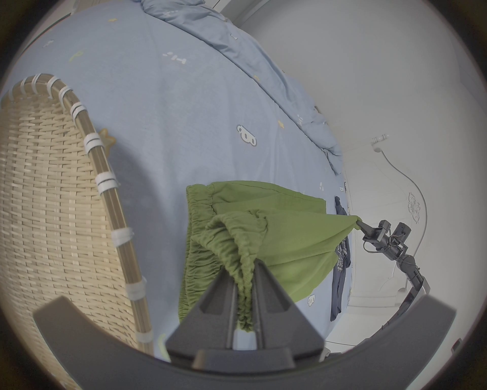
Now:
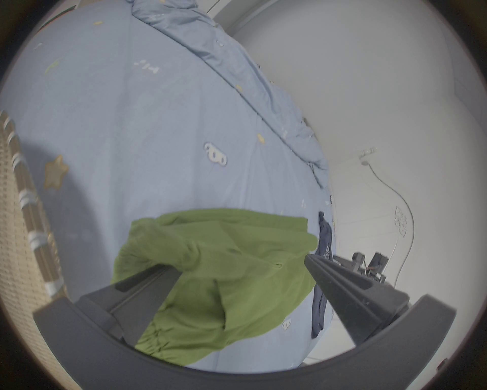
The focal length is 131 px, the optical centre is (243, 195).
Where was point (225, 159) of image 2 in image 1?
[255, 140]
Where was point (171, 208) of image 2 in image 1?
[217, 178]
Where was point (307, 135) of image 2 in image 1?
[321, 122]
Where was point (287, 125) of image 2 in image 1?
[302, 112]
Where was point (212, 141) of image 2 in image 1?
[242, 124]
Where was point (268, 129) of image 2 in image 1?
[285, 116]
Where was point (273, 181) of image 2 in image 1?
[295, 163]
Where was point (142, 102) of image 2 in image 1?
[180, 88]
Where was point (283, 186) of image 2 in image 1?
[303, 168]
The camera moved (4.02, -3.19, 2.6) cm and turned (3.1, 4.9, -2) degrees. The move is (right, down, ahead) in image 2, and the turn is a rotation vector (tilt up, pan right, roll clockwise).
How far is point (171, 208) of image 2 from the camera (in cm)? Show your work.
Match in image 1: (217, 178)
Lens distortion: too large to triangulate
Depth ~ 15.3 cm
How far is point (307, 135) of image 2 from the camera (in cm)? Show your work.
Match in image 1: (321, 122)
Lens distortion: too large to triangulate
Depth ~ 61.3 cm
